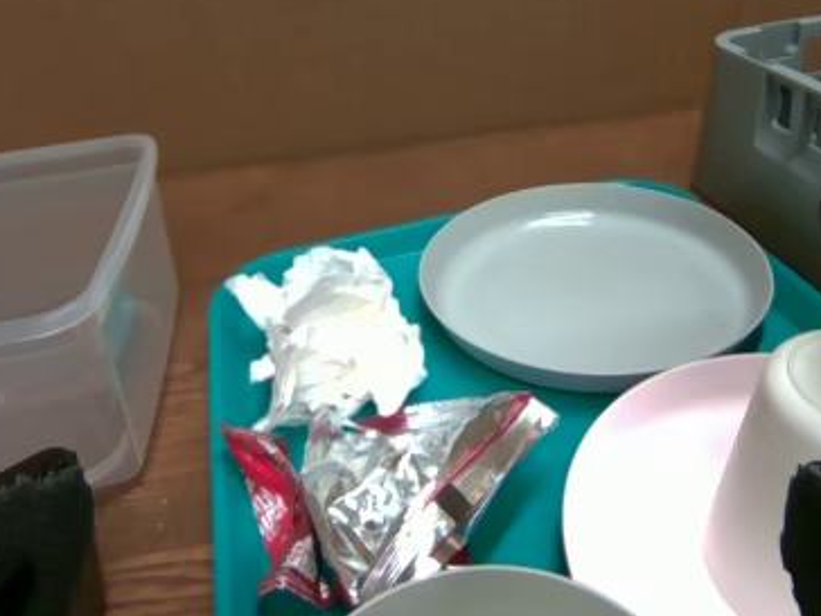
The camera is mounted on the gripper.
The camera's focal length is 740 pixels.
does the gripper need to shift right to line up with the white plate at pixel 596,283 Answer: yes
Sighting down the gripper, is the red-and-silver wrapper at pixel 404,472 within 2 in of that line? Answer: no
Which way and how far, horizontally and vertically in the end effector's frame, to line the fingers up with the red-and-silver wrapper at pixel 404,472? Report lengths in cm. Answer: left 1.3 cm / down 13.0 cm
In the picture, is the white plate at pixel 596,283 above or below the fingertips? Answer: above
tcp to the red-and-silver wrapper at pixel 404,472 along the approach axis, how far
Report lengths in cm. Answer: 13.6 cm
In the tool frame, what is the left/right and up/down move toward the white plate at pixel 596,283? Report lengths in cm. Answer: right 8.8 cm / down 13.9 cm
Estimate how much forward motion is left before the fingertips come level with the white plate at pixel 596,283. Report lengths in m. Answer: 0.293 m
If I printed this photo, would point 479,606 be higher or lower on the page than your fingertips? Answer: lower
